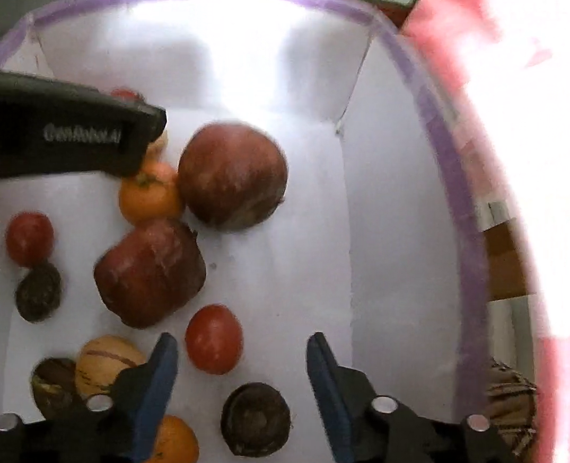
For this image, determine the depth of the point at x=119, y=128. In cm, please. 7.7 centimetres
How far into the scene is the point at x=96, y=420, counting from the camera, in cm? 5.9 centimetres
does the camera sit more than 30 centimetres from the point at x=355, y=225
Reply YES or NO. NO
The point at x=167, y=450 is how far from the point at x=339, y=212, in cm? 19.4 centimetres
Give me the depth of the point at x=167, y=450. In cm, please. 13.6 centimetres
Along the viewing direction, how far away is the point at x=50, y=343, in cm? 16.9 centimetres
